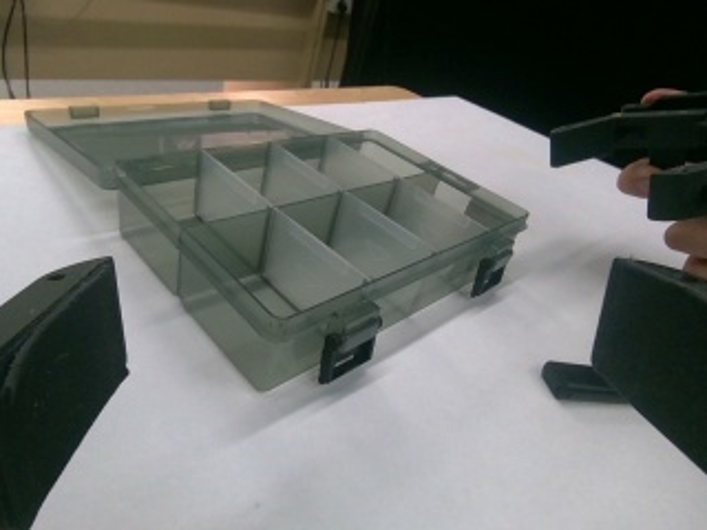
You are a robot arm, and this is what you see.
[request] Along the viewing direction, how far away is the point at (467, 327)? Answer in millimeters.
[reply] 256
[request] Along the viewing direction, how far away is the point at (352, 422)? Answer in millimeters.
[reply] 186
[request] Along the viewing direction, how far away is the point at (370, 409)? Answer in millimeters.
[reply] 194
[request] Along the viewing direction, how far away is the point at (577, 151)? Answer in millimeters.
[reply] 317
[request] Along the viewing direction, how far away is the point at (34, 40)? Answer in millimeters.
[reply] 1221
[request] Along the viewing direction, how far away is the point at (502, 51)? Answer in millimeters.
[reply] 1243
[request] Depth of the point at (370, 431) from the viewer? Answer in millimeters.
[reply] 185
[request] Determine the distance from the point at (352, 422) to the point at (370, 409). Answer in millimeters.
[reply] 11
